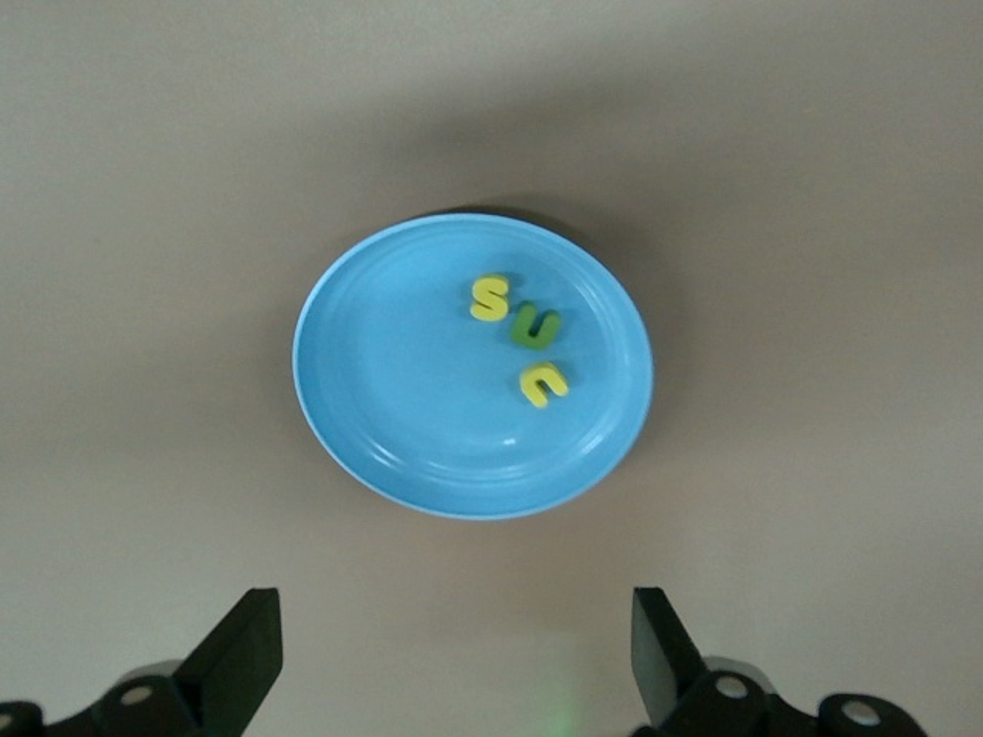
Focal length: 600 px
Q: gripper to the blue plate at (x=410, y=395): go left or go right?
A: left
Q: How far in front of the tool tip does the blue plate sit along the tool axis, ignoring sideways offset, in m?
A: 0.188 m
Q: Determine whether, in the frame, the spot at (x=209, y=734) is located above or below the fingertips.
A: below
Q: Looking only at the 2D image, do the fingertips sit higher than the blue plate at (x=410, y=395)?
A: no
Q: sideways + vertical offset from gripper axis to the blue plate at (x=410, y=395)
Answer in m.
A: 0.040 m left, 0.034 m up
